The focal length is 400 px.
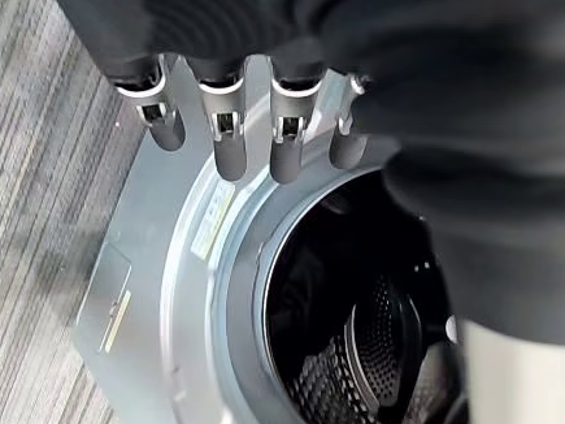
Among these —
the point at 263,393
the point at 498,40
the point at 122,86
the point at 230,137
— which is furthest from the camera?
the point at 263,393

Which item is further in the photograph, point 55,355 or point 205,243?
point 55,355

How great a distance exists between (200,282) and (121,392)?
17.0 cm

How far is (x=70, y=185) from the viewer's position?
1.644ft

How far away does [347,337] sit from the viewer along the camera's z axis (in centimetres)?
70.3

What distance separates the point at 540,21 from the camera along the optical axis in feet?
0.139

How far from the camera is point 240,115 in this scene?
0.515ft

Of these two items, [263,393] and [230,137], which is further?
[263,393]

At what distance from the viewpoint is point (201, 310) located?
15.95 inches

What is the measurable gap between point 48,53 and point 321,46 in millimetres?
493

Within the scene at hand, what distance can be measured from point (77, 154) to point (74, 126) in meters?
0.033

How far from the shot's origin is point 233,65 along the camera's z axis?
0.402 feet

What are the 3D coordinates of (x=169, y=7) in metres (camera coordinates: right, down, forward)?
(-0.020, -0.035, 0.071)

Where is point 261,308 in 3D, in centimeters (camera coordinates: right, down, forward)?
(-2.2, 10.3, 41.8)

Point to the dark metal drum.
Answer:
[373,354]

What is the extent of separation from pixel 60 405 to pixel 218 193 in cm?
43.9

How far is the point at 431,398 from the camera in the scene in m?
0.610

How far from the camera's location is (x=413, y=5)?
0.049 m
